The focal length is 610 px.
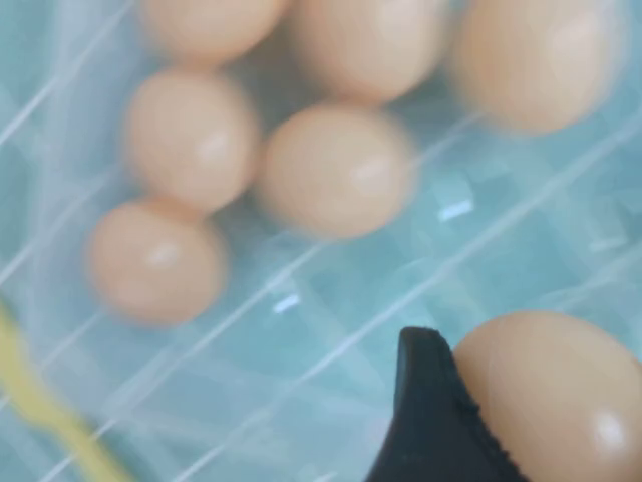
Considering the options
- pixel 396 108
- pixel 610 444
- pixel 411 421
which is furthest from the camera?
pixel 396 108

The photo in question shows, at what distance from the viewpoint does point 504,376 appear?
0.346ft

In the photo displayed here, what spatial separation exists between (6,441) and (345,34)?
246 mm

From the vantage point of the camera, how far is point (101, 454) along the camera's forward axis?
0.906 ft

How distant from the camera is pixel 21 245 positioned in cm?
26.9

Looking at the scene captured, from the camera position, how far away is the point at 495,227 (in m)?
0.234

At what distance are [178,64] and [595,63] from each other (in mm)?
127

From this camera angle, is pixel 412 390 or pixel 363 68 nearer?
pixel 412 390

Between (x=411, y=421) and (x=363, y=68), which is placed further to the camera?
(x=363, y=68)

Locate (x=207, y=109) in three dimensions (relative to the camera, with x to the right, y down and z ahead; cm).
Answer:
(-3.6, -4.3, 19.1)

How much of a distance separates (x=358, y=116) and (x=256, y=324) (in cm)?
10.8

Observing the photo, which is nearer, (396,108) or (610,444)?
(610,444)

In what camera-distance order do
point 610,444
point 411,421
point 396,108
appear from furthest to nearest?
point 396,108, point 610,444, point 411,421

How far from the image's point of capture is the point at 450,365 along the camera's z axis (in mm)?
97

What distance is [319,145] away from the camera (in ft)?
0.628

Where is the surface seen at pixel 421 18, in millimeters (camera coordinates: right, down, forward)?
(29, -67, 182)

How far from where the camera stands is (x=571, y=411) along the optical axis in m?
0.101

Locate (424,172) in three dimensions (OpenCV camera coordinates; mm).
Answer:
(39, -29, 234)

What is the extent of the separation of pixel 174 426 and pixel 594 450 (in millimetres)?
149

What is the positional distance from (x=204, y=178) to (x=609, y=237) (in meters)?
0.148

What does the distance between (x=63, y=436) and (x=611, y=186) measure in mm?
255

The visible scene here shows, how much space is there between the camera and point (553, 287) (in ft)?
0.768

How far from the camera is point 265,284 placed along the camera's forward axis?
0.831ft
